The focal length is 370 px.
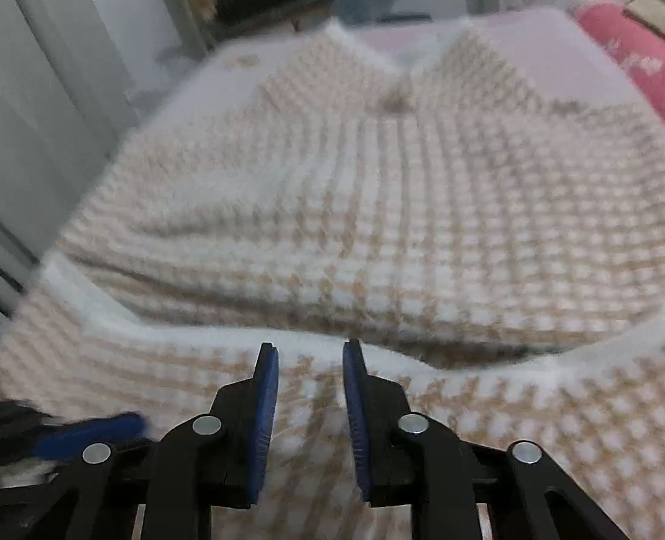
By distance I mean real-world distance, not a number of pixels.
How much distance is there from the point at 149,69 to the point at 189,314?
1658 mm

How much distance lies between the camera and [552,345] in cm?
12.0

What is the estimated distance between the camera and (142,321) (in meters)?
0.173

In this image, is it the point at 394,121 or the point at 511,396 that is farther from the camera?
the point at 394,121

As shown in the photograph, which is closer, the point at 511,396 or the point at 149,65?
the point at 511,396

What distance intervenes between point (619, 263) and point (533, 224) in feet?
0.148

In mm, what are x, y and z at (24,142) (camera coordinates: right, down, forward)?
(-1038, -433, 886)

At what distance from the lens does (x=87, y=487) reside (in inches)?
1.96

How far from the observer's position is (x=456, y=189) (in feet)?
0.563

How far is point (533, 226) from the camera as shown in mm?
146

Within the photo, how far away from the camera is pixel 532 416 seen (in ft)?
0.353

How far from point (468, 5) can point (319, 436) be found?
1.778m

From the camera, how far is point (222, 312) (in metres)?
0.163

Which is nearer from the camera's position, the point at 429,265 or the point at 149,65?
the point at 429,265

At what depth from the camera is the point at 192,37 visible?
148.0 cm

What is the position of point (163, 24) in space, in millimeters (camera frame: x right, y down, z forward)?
(-780, -1159, 1345)

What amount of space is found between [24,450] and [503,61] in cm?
34.8

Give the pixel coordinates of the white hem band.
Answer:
(397, 356)
